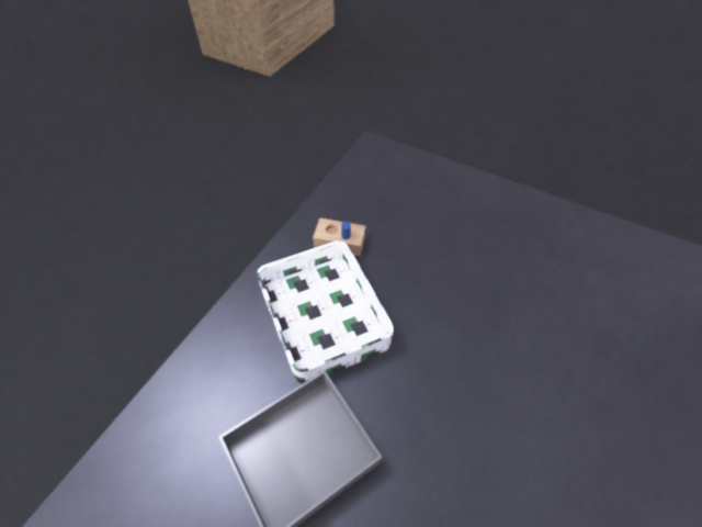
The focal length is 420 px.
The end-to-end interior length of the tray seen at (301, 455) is 14 centimeters.
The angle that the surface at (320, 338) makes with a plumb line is 90 deg.
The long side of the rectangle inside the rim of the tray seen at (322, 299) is 17 centimeters.
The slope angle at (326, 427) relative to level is 0 deg.
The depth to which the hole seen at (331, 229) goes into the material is 1 centimeter.
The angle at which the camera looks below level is 53 deg.
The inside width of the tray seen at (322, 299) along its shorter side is 13 centimeters.
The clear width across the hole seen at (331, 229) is 2 centimeters.
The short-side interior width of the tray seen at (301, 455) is 12 centimeters.
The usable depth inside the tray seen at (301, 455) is 3 centimeters.
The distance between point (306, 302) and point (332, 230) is 14 centimeters.
